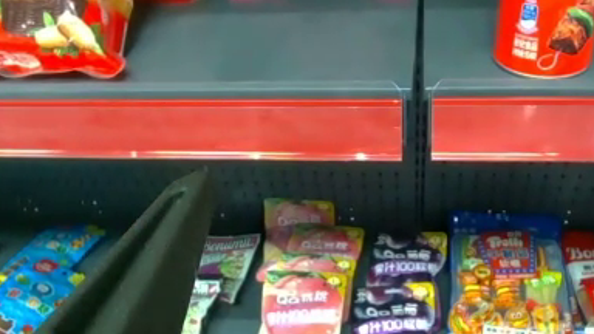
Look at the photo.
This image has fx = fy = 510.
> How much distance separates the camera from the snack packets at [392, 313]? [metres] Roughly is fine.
~0.65 metres
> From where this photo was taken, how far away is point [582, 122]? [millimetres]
~286 millimetres
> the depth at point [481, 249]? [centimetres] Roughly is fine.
~67 centimetres
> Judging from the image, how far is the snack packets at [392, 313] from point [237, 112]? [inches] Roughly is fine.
~16 inches
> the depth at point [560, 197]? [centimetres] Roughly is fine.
~70 centimetres
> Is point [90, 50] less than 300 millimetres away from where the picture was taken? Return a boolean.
false
